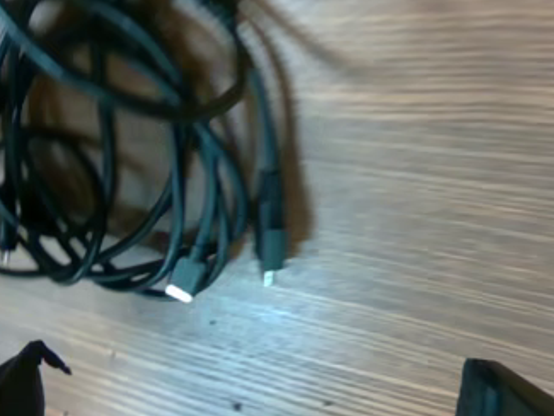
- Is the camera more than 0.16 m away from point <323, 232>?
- yes
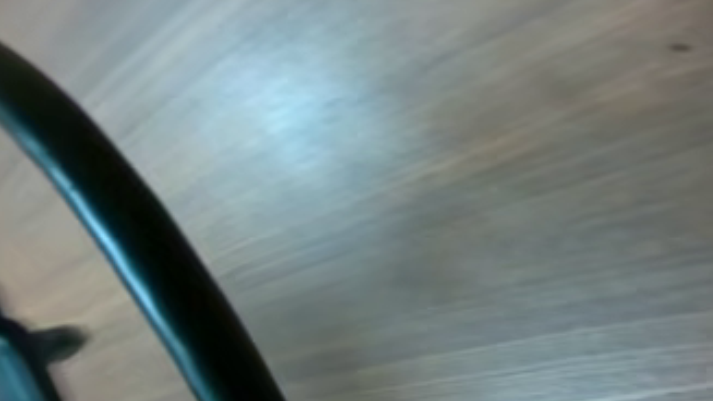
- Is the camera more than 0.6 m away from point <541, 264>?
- no
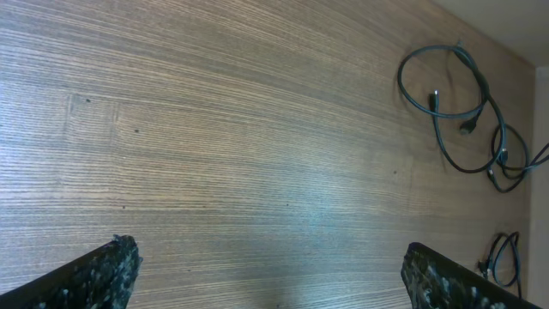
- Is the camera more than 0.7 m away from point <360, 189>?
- no
